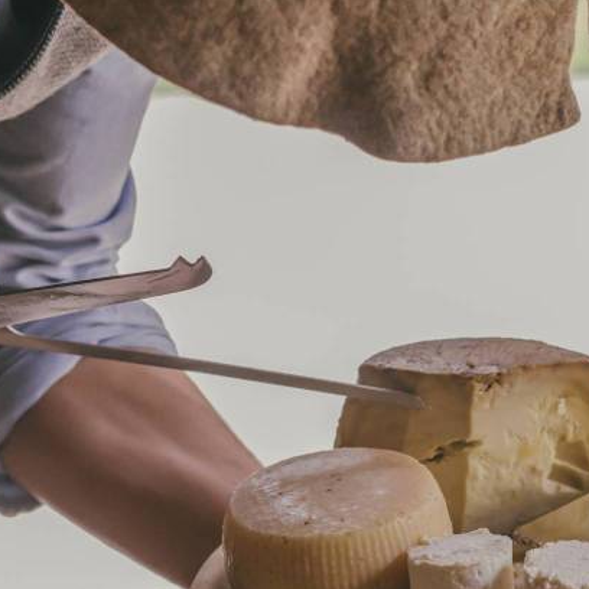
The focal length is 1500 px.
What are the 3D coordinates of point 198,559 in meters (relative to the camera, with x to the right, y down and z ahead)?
(-0.07, 0.21, 1.16)

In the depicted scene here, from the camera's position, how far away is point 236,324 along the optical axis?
3.45m

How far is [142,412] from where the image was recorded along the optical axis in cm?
124

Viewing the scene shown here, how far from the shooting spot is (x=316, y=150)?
4.66 metres

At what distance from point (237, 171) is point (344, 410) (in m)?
3.32

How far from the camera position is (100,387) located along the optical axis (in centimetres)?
125

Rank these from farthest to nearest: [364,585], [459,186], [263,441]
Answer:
[459,186] → [263,441] → [364,585]

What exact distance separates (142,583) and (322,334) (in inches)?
36.1

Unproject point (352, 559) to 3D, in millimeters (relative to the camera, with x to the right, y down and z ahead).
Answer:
(36, 163, 915)

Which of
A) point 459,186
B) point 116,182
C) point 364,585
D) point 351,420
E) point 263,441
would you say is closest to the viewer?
point 364,585

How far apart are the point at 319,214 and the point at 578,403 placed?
306 centimetres

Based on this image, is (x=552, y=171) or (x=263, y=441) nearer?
(x=263, y=441)

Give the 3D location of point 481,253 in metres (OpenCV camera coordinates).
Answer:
(0.48, -0.10, 3.80)

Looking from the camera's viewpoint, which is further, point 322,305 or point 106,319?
point 322,305

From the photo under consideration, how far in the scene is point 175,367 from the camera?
0.95m

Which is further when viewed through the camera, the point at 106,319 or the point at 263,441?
the point at 263,441

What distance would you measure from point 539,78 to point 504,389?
1.62 ft

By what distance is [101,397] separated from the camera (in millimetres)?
1246

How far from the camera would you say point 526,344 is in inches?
43.8

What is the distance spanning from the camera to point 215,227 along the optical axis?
3985 mm

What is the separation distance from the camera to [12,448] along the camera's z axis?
1.25 metres

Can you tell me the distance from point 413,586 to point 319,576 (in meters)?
0.06

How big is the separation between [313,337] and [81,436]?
2.17 meters
